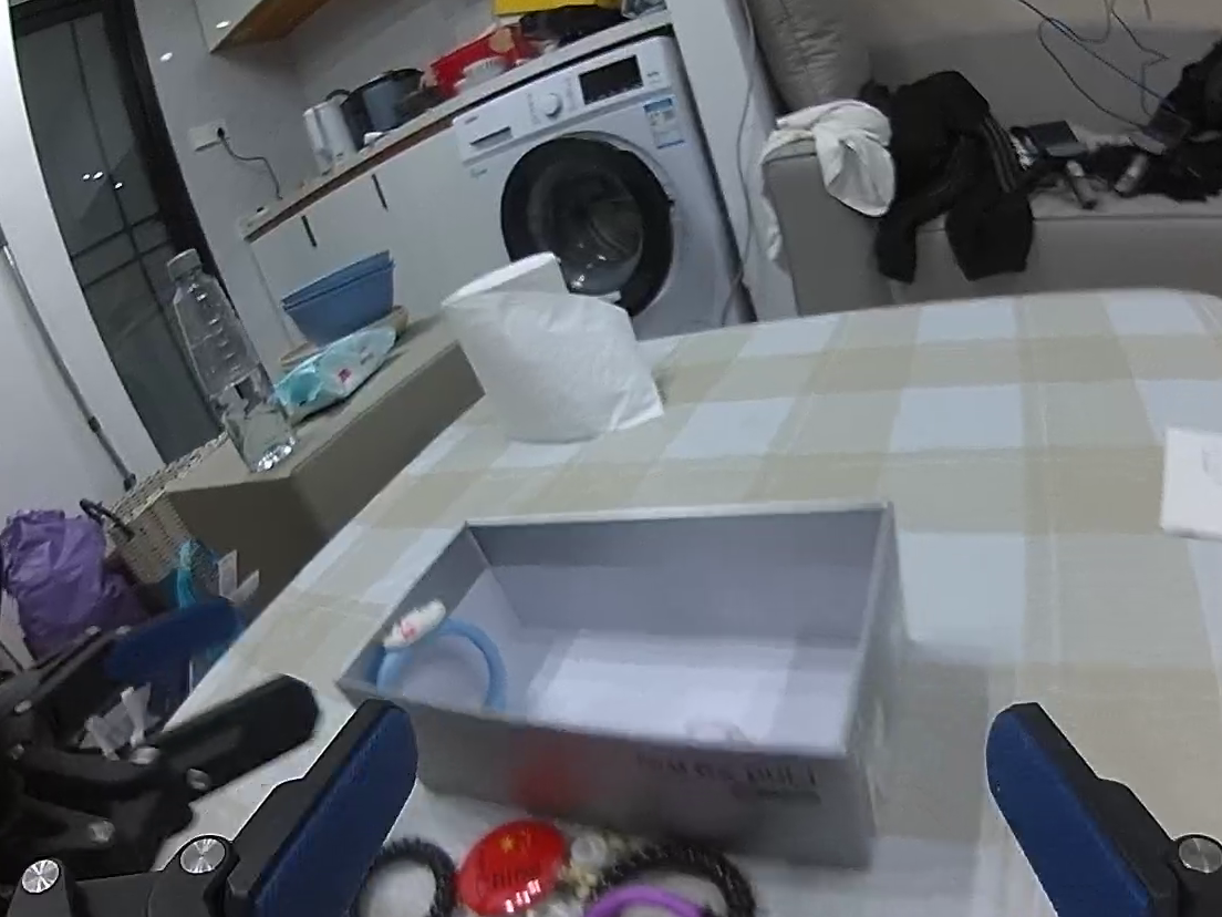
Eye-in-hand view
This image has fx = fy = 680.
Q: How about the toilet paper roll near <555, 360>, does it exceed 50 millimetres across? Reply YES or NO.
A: YES.
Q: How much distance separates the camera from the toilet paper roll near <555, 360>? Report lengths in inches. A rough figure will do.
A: Approx. 18 inches.
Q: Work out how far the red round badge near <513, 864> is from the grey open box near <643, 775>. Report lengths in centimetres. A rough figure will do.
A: Approx. 7 centimetres.
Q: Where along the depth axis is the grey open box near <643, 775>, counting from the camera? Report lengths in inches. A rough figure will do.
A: Approx. 7 inches.
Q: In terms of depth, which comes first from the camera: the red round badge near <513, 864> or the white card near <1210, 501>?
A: The red round badge.
